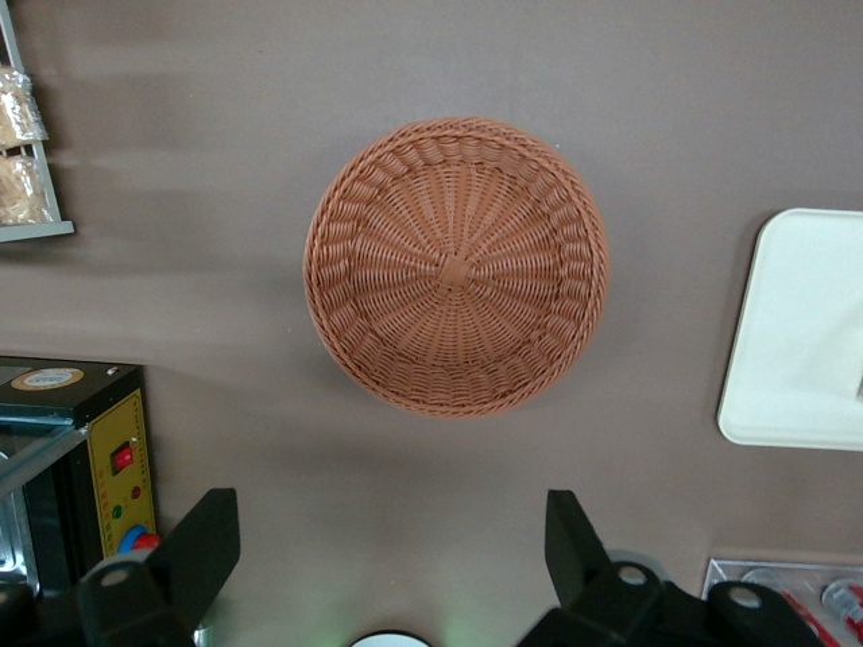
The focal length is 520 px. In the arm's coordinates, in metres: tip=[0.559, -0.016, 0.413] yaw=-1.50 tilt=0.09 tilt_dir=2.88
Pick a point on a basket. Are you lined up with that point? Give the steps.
Basket: pixel (457, 263)
Going straight down, the gripper lands at: (432, 284)
Gap right in the image: about 0.026 m
Gap up in the image: about 0.022 m
Image right, in the arm's axes = (cos(yaw), sin(yaw)) = (cos(-1.50), sin(-1.50)) = (0.071, -0.997)
Image up, in the arm's axes = (-sin(yaw), cos(yaw)) = (0.997, 0.071)
Move = gap right * image right + gap up * image up = 0.026 * (0.071, -0.997) + 0.022 * (0.997, 0.071) = (0.024, -0.024) m
New position = tip + move = (0.559, -0.016) + (0.024, -0.024) = (0.583, -0.040) m
Distance to move = sqrt(0.024^2 + (-0.024)^2) = 0.034 m
Lined up (within 0.02 m)? 0.034 >= 0.02, so no
